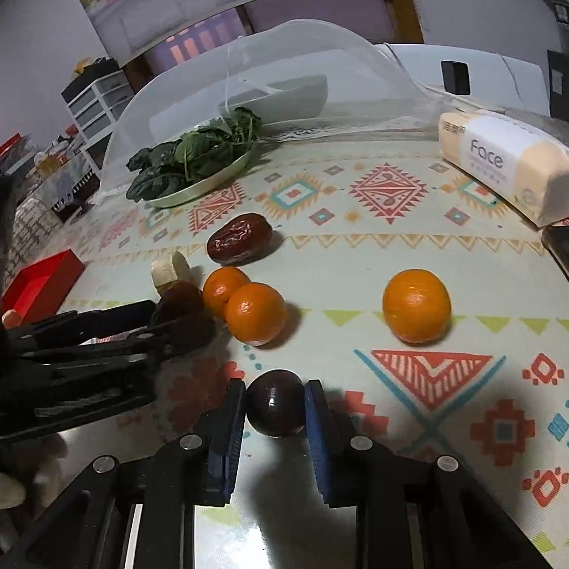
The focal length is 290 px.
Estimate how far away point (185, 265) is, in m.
0.22
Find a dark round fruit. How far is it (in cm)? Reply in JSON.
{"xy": [276, 404], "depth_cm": 10.9}
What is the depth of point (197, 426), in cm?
8.6
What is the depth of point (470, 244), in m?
0.16
